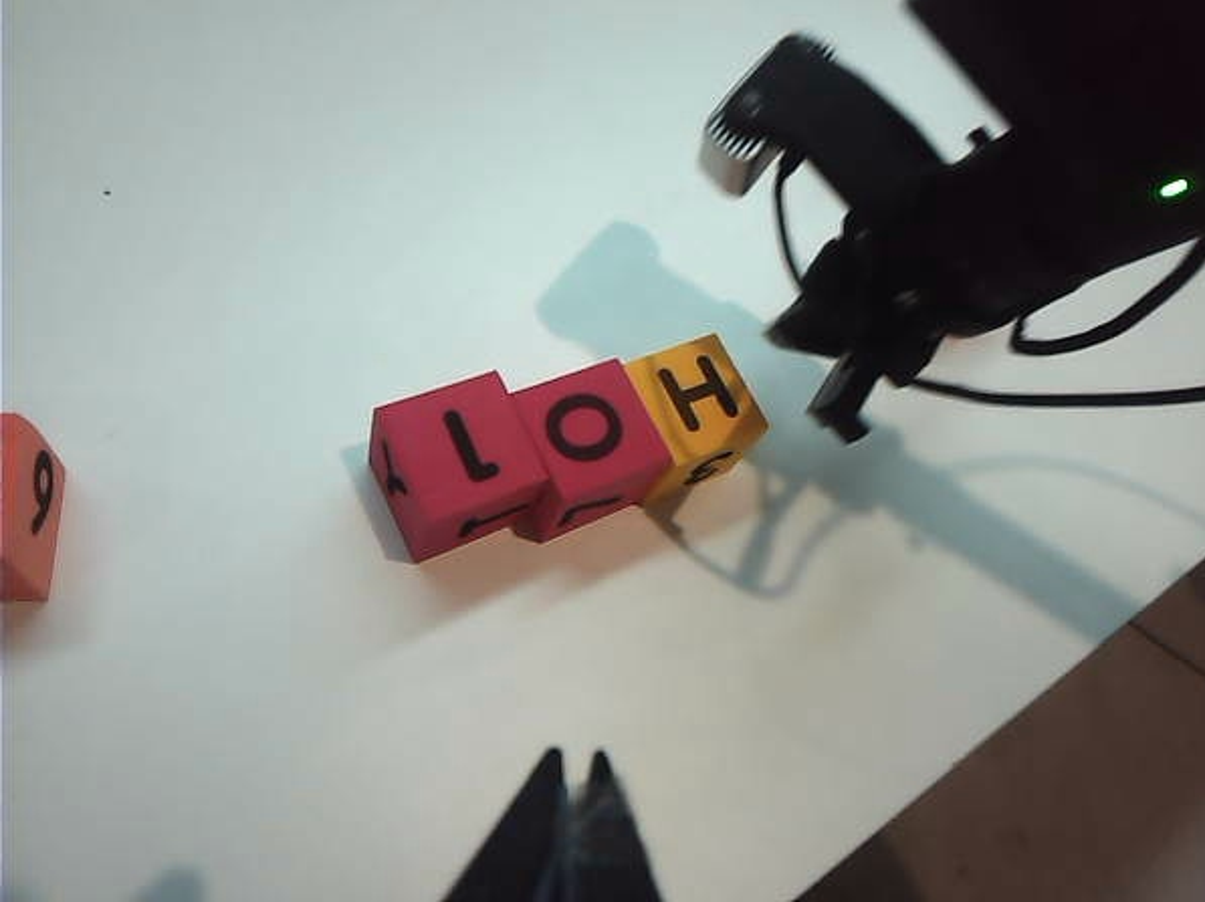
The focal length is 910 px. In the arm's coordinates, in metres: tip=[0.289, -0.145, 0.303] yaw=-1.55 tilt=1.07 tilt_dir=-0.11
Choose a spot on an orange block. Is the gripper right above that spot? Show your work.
Orange block: pixel (29, 463)
Going straight down, the gripper lands: below the image
Offset right in the image ≈ -0.160 m
Offset up in the image ≈ 0.130 m
Image right, in the arm's axes = (cos(yaw), sin(yaw)) = (cos(-1.55), sin(-1.55)) = (0.021, -1.000)
Image up, in the arm's axes = (-sin(yaw), cos(yaw)) = (1.000, 0.021)
Move = offset right * image right + offset up * image up = -0.160 * (0.021, -1.000) + 0.130 * (1.000, 0.021) = (0.127, 0.163) m
Target = tip + move = (0.289, -0.145) + (0.127, 0.163) = (0.416, 0.018) m
Length of the move = sqrt(0.127^2 + 0.163^2) = 0.207 m
Lined up (within 0.02 m)? 0.207 >= 0.02, so no
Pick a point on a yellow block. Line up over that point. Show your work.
Yellow block: pixel (697, 398)
Going straight down, the gripper lands: below the image
Offset right in the image ≈ 0.070 m
Offset up in the image ≈ 0.184 m
Image right, in the arm's axes = (cos(yaw), sin(yaw)) = (cos(-1.55), sin(-1.55)) = (0.021, -1.000)
Image up, in the arm's axes = (-sin(yaw), cos(yaw)) = (1.000, 0.021)
Move = offset right * image right + offset up * image up = 0.070 * (0.021, -1.000) + 0.184 * (1.000, 0.021) = (0.185, -0.066) m
Target = tip + move = (0.289, -0.145) + (0.185, -0.066) = (0.474, -0.211) m
Length of the move = sqrt(0.185^2 + (-0.066)^2) = 0.196 m
Lined up before the move (within 0.02 m)? 0.196 >= 0.02, so no
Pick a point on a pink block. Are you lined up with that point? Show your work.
Pink block: pixel (455, 463)
Going straight down, the gripper lands: below the image
Offset right in the image ≈ -0.021 m
Offset up in the image ≈ 0.138 m
Image right, in the arm's axes = (cos(yaw), sin(yaw)) = (cos(-1.55), sin(-1.55)) = (0.021, -1.000)
Image up, in the arm's axes = (-sin(yaw), cos(yaw)) = (1.000, 0.021)
Move = offset right * image right + offset up * image up = -0.021 * (0.021, -1.000) + 0.138 * (1.000, 0.021) = (0.138, 0.024) m
Target = tip + move = (0.289, -0.145) + (0.138, 0.024) = (0.427, -0.121) m
Length of the move = sqrt(0.138^2 + 0.024^2) = 0.140 m
Lined up (within 0.02 m)? 0.140 >= 0.02, so no
